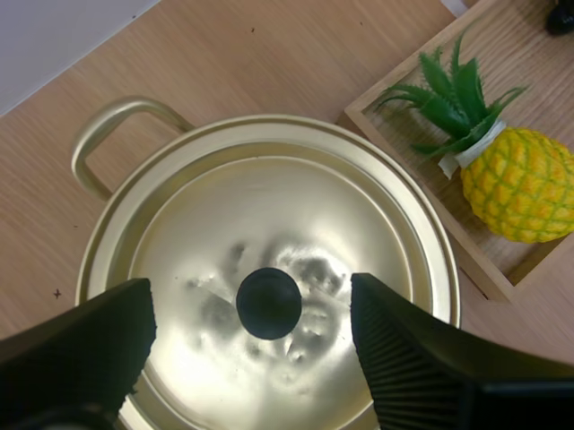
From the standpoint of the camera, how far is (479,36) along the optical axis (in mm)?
248

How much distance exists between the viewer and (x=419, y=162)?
236mm

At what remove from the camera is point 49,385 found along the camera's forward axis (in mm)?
68

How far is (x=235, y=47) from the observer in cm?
24.7

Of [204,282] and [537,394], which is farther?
[204,282]

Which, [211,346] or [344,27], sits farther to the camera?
[344,27]

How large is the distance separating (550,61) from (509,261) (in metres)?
0.148

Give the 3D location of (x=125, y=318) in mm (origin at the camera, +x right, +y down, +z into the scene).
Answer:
(-49, 30, 100)

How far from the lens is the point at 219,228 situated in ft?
0.531

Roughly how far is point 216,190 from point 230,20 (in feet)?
0.500

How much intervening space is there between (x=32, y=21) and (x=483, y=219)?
0.286 m

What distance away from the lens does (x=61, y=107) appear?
0.235 m

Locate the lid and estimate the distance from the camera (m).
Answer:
[269, 207], 0.164 m

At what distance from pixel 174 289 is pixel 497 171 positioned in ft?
0.578

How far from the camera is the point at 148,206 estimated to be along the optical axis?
0.524 feet

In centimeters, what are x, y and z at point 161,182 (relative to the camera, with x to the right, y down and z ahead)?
(-6.0, -1.5, 16.0)

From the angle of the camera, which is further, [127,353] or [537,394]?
[127,353]

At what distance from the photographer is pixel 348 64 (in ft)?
0.819
